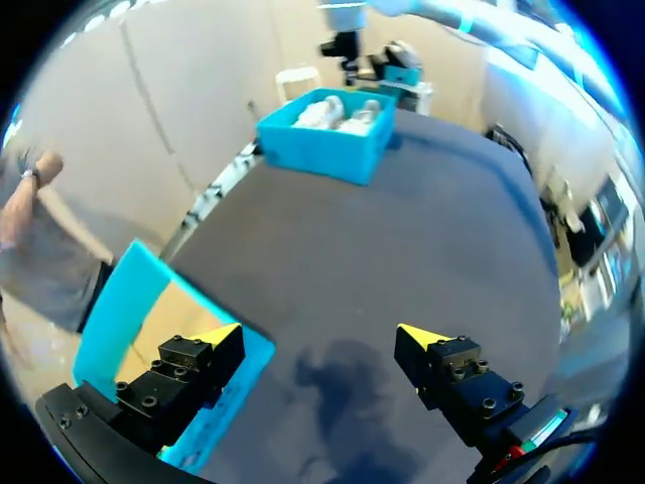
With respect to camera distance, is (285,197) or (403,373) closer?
(403,373)

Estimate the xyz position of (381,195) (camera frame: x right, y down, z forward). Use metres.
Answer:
(0.147, -0.126, 0.488)

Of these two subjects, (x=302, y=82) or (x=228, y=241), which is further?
(x=302, y=82)

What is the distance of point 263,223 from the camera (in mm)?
466

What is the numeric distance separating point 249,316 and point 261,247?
0.145m

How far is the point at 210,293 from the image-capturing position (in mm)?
376

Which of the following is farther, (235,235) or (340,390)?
(235,235)

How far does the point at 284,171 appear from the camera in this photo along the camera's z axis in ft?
1.853

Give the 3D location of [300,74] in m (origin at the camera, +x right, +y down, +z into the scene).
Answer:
(-0.215, -1.900, 1.765)

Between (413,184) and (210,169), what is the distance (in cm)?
171.2

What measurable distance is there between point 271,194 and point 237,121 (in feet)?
5.646

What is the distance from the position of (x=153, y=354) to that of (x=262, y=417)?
0.261 m

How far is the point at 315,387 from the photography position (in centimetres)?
27.8

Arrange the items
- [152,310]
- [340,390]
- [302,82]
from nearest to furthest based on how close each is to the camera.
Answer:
[340,390] → [152,310] → [302,82]

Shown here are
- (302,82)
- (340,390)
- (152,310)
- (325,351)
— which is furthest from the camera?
(302,82)

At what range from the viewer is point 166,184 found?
1199 mm

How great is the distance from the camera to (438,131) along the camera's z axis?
0.687 meters

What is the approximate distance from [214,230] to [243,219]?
0.079m

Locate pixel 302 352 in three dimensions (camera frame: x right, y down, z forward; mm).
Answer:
(-28, 167, 311)

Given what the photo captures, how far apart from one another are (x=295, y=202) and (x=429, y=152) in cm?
47.9

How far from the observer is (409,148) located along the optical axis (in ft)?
1.979

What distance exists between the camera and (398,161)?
1.850ft

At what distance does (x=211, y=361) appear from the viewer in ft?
0.236
